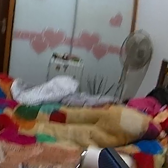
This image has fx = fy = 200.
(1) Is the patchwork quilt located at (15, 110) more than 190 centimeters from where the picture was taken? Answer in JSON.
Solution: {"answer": false}
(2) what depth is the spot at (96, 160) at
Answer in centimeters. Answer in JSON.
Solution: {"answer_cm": 47.5}
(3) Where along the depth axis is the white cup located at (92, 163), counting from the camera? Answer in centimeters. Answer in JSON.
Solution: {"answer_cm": 46.9}
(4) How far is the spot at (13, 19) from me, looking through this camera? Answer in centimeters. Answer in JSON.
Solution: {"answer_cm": 204.9}
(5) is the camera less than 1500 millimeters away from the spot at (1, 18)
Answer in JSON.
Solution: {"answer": false}
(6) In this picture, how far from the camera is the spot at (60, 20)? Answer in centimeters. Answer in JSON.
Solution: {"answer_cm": 222.6}
